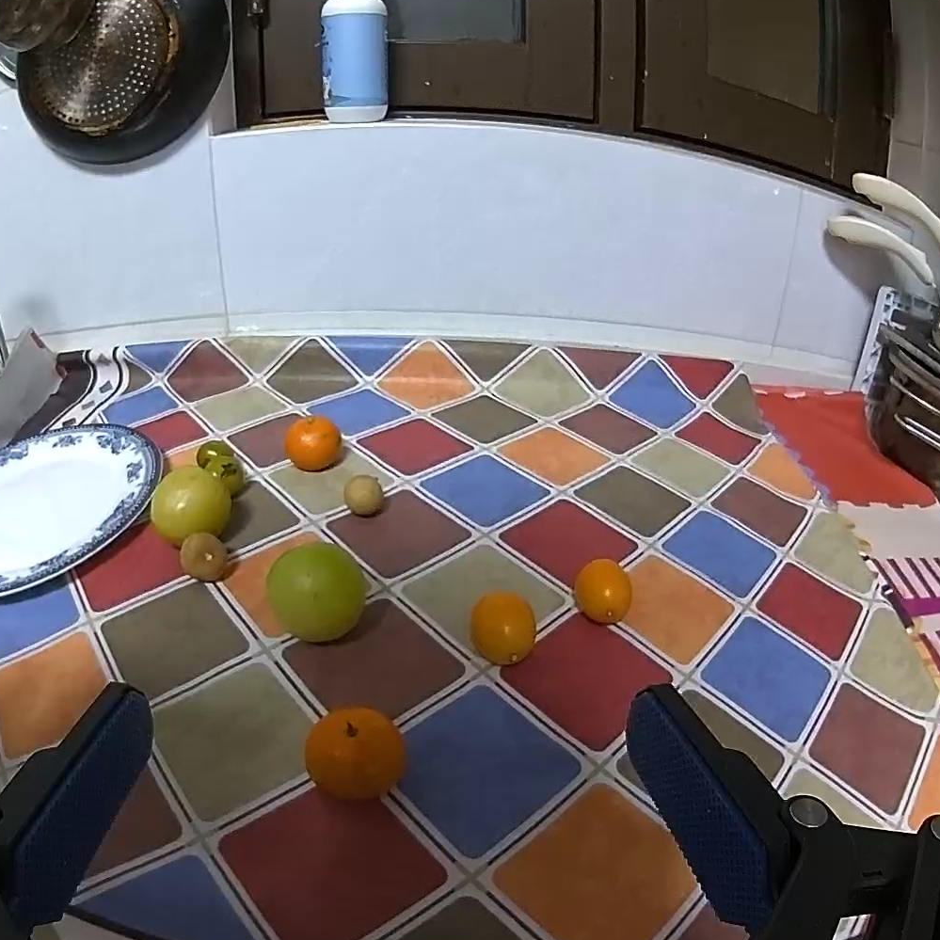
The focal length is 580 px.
Operator: The yellow-green fruit at (189, 507) doesn't move. Which way, right or left, does the plate at (40, 510) need to travel in the image to reach it?
Robot: right
Operator: Considering only width, is the big green fruit at (317, 592) too wide to pass between fingers opened to 3 cm?
Robot: yes
Operator: How must the yellow-green fruit at (189, 507) translate in the camera frame (left/right, up/down, forward/back) to arrive where the big green fruit at (317, 592) is?
Robot: right: 8.5 cm, down: 4.1 cm, back: 5.9 cm
